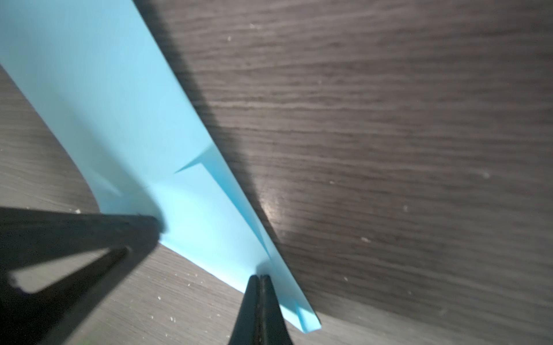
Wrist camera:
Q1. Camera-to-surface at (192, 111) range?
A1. about 77 millimetres

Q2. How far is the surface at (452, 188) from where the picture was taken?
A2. about 58 millimetres

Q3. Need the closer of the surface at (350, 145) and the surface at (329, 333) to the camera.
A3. the surface at (350, 145)

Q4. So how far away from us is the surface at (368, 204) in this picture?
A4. about 67 millimetres

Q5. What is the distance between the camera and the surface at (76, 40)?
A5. about 80 millimetres

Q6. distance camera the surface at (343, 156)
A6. about 65 millimetres

